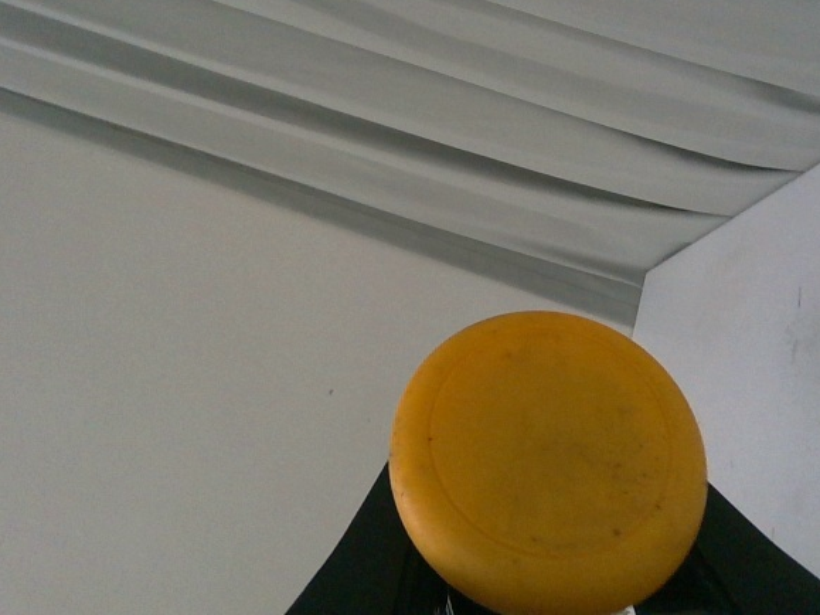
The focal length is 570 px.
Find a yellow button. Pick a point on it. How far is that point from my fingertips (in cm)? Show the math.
Where the fingertips would meet: at (496, 408), depth ≈ 10.0 cm
Yellow button: at (547, 466), depth ≈ 6.4 cm
Ahead = object depth − fingertip depth = 6.4 − 10.0 = -3.6 cm
Right of the fingertips ≈ 0.3 cm
Down from the fingertips ≈ -0.1 cm
Distance = √(ahead² + right² + down²) = √((-3.6)² + 0.3² + (-0.1)²) = 3.6 cm
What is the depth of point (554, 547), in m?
0.060
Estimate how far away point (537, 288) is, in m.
0.853
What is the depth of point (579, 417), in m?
0.067
